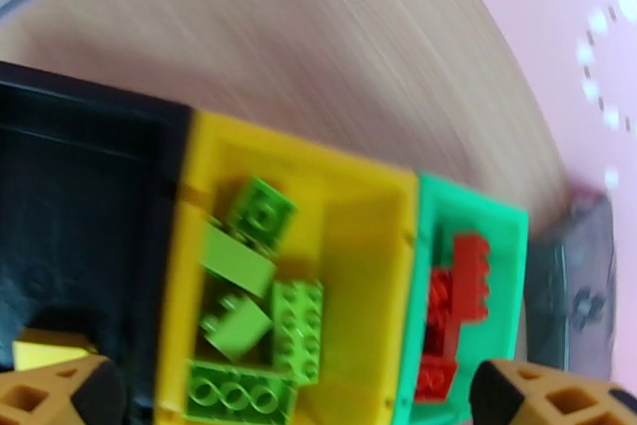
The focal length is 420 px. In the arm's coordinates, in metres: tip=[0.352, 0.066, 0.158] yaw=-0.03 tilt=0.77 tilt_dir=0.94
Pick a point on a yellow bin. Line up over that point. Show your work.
Yellow bin: pixel (349, 237)
Where the gripper would land: (165, 300)
Error right in the picture ≈ 0.100 m
Error up in the picture ≈ 0.037 m
Picture right, in the arm's axes = (cos(yaw), sin(yaw)) = (cos(-0.03), sin(-0.03)) = (1.000, -0.030)
Picture up, in the arm's axes = (-sin(yaw), cos(yaw)) = (0.030, 1.000)
Move = error right × picture right + error up × picture up = 0.100 × (1.000, -0.030) + 0.037 × (0.030, 1.000) = (0.101, 0.034) m
Goal = tip + move = (0.352, 0.066) + (0.101, 0.034) = (0.453, 0.100) m
Length of the move = √(0.101² + 0.034²) = 0.107 m
Lined up to begin with (within 0.02 m)? 0.107 ≥ 0.02, so no
